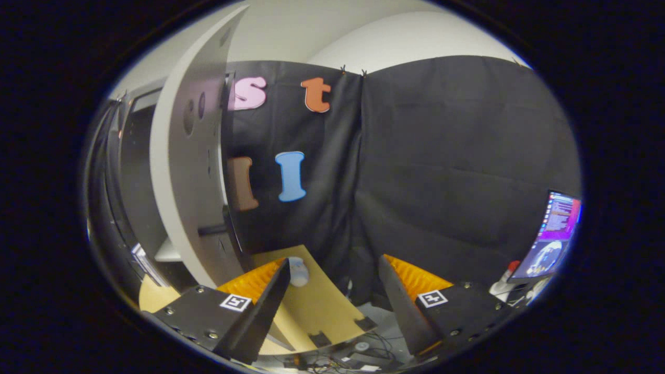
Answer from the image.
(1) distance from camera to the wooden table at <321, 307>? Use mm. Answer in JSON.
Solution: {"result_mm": 472}
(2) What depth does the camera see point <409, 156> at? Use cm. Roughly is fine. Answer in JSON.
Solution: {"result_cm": 69}
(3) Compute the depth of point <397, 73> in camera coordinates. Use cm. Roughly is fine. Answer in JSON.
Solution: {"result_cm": 61}
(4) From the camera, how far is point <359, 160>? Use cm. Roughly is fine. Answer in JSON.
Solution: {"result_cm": 96}
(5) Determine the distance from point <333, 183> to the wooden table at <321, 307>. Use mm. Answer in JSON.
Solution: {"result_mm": 705}
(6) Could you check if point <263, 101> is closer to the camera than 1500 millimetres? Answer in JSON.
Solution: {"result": true}
